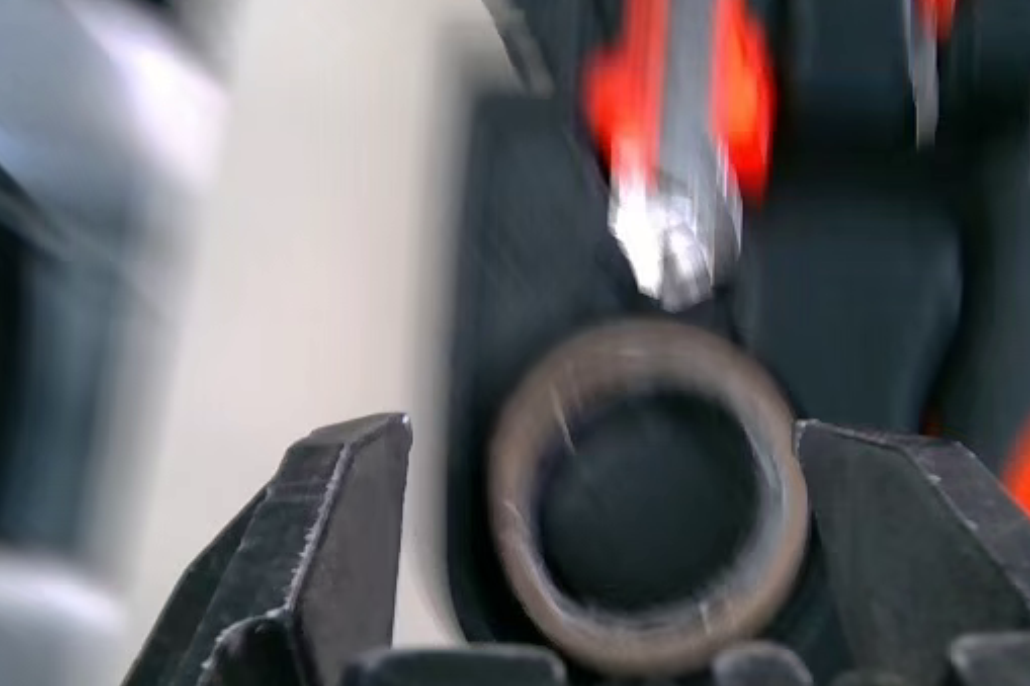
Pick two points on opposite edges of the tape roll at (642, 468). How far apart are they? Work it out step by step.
Actual span ≈ 5.4 cm
Endpoints: (620, 324), (673, 672)
Span in pixels = √((673 - 620)² + (672 - 324)²) = 352 px
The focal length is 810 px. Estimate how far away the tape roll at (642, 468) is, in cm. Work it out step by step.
Distance = focal length × actual span / span in pixels = 810 × 5.4 / 352 = 12.4 cm
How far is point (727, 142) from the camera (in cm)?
12.9
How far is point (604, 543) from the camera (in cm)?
12.8
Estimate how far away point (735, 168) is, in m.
0.130
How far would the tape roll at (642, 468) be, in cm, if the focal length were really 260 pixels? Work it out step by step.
Distance = focal length × actual span / span in pixels = 260 × 5.4 / 352 = 4.0 cm
